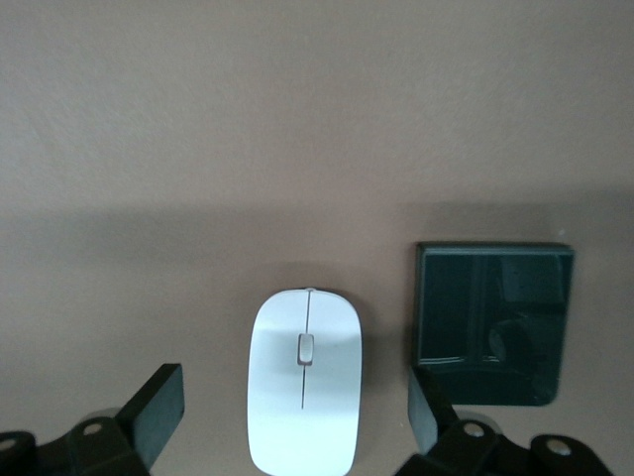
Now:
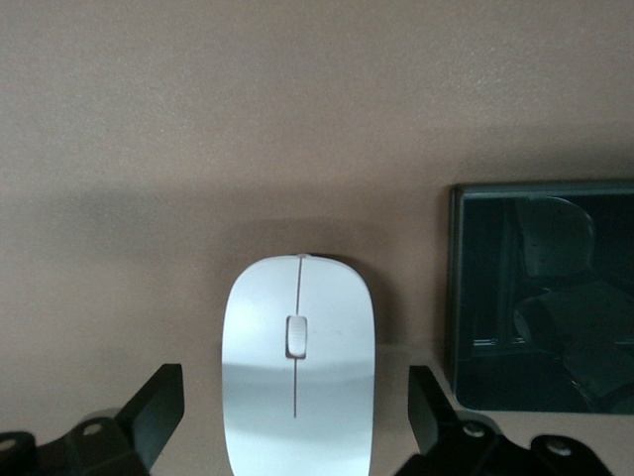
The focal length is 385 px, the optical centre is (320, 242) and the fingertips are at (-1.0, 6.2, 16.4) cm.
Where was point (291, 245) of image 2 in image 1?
[301, 281]
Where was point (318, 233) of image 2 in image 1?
[320, 272]
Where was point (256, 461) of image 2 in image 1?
[271, 441]
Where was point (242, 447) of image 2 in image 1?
[261, 430]
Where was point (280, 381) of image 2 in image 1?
[292, 381]
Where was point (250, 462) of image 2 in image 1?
[266, 442]
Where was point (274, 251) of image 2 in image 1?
[288, 285]
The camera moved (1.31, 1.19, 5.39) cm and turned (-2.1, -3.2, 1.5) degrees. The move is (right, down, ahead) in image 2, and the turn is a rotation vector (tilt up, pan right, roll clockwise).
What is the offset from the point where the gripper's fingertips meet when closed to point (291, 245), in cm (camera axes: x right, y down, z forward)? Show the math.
Match in image 1: (301, 281)
Lens distortion: small
Without the rotation = (301, 281) rotated by (2.1, 3.2, -1.5) degrees = (323, 267)
Disparity in x = 323 - 291 = 32 px
Pixels from centre = 323 - 320 = 3 px
Depth = (focal length × move right - pixels from centre × move ahead) / disparity = (385 × 1.31 - 3 × 5.39) / 32 = (504.35 - 16.17) / 32 = 488.18 / 32 = 15.3 cm
Right of the camera = (x - centre x) × depth / focal length = (291 - 320) × 15.3 / 385 = -1.2 cm
Down from the camera = (y - centre y) × depth / focal length = (245 - 242) × 15.3 / 385 = 0.1 cm
Offset = (right, down, depth) - fingertips = (-1.2, 0.1, 15.3) - (-1.0, 6.2, 16.4) = (-0.2, -6.1, -1.1) cm
Would the fingertips close on that exact spot? no
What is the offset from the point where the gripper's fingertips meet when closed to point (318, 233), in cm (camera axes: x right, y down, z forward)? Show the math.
Match in image 1: (320, 272)
Lens distortion: small
Without the rotation = (320, 272) rotated by (2.1, 3.2, -1.5) degrees = (342, 258)
Disparity in y = 258 - 233 = 25 px
Pixels from centre = 258 - 242 = 16 px
Depth = (focal length × move down - pixels from centre × move ahead) / disparity = (385 × 1.19 - 16 × 5.39) / 25 = (458.15 - 86.24) / 25 = 371.91 / 25 = 14.9 cm
Right of the camera = (x - centre x) × depth / focal length = (318 - 320) × 14.9 / 385 = -0.1 cm
Down from the camera = (y - centre y) × depth / focal length = (233 - 242) × 14.9 / 385 = -0.3 cm
Offset = (right, down, depth) - fingertips = (-0.1, -0.3, 14.9) - (-1.0, 6.2, 16.4) = (0.9, -6.5, -1.5) cm
Would the fingertips close on that exact spot? no
